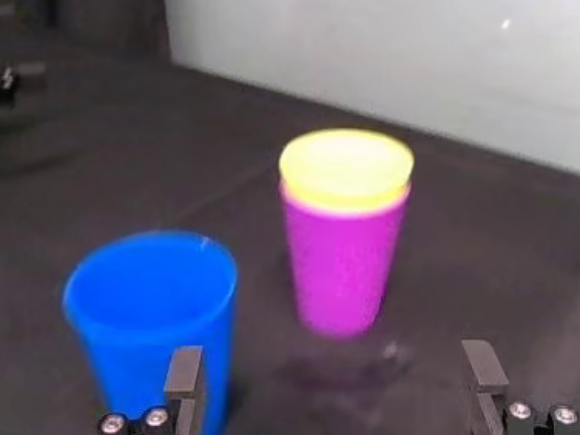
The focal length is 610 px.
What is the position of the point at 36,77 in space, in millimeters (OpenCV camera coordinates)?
(-176, -97, 422)

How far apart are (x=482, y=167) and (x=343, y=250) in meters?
0.26

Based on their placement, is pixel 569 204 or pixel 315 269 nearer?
pixel 315 269

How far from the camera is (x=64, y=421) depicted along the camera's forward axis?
0.894 feet

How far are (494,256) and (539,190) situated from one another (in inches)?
4.20

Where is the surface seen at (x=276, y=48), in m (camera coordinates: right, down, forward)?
(-0.021, -0.272, 0.984)

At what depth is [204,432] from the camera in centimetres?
24.8

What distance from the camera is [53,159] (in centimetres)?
50.7

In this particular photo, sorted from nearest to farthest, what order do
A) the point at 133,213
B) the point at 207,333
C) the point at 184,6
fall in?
the point at 207,333 → the point at 133,213 → the point at 184,6

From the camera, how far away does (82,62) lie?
0.73 metres

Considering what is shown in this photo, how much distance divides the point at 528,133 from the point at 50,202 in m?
0.59

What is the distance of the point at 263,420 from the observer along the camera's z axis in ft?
0.90

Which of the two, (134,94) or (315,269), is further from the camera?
(134,94)

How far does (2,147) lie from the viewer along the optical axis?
52.7 cm

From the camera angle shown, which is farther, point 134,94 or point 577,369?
point 134,94

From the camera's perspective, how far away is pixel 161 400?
0.22 meters

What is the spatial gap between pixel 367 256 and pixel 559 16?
21.60 inches

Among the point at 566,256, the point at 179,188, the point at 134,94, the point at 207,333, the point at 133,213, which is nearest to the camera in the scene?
the point at 207,333

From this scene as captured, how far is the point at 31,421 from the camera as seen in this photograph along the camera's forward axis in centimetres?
27.2

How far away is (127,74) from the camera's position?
2.282ft

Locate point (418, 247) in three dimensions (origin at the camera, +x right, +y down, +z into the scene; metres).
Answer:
(0.084, 0.020, 0.398)

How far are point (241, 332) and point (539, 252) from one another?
20.3 centimetres

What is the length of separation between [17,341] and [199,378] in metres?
0.19
